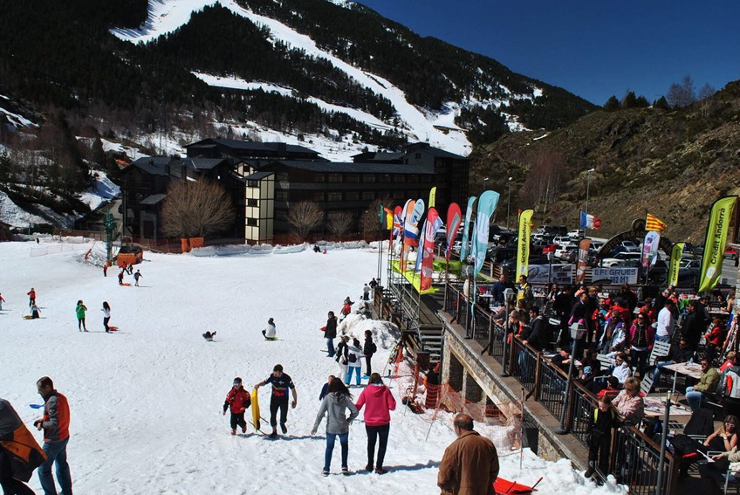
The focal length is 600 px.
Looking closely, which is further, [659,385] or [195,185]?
[195,185]

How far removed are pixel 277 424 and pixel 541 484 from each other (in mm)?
5915

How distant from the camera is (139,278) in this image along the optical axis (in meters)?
37.8

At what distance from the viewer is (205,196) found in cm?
6082

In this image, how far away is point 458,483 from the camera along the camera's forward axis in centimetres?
571

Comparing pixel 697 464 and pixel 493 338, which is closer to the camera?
pixel 697 464

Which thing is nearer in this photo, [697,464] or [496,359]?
[697,464]

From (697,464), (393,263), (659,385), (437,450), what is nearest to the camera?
(697,464)

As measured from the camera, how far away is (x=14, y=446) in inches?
253

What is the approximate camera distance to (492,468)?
572 cm

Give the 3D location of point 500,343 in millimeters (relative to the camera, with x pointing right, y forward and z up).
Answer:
(3025, 14154, -2233)

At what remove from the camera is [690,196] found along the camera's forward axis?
6014 cm

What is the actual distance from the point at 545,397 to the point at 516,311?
363 cm

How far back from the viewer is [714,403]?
390 inches

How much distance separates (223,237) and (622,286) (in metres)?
52.9

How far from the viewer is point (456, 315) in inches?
696

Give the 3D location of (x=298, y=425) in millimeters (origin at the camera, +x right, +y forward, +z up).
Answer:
(-1527, 12697, -3770)

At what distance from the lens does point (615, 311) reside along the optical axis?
14.7m

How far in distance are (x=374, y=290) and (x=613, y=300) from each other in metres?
16.2

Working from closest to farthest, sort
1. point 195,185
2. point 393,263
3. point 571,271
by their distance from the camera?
point 571,271, point 393,263, point 195,185

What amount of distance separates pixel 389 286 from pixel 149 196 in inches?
1687

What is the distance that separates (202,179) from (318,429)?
189 ft

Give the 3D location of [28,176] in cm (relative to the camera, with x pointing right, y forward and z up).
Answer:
(-4388, 7602, 908)
